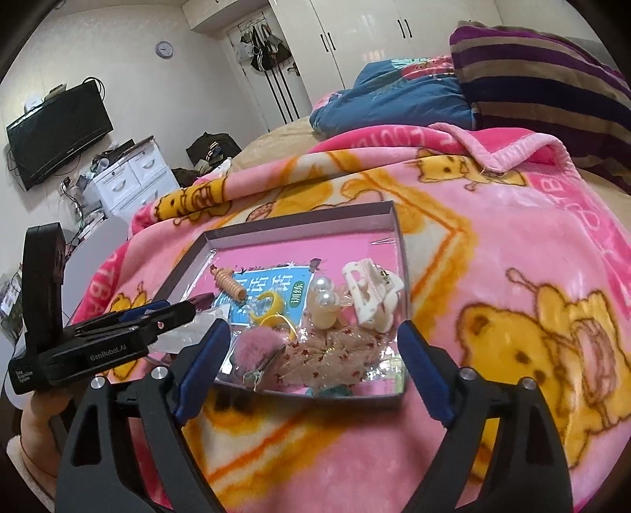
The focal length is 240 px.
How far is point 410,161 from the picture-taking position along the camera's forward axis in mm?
382

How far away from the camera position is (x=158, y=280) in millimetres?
385

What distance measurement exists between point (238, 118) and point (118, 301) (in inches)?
118.52

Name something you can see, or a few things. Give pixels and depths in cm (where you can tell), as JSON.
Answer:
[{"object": "pink fluffy hair clip", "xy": [258, 347], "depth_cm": 16.6}, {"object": "shallow box", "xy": [398, 252]}, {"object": "wall TV", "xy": [55, 131]}]

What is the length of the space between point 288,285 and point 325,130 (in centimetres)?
63.3

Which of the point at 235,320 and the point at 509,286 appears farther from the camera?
the point at 235,320

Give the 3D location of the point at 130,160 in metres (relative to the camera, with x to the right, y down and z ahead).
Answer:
(-1.124, -0.609, 1.066)

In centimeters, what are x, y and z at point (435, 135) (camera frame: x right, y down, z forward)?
(23.7, -24.2, 38.3)

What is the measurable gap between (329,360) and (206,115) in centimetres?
282.2

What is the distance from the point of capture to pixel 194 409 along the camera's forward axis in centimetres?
6.7

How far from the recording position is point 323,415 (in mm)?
157

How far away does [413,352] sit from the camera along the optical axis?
0.094m

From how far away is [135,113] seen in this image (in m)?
1.278

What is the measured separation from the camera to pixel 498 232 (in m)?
0.225

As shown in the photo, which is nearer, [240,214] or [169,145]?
[240,214]

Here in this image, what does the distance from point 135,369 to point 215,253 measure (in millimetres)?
231

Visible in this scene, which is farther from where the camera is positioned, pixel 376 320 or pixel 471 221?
pixel 471 221

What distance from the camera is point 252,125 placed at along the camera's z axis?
2954mm
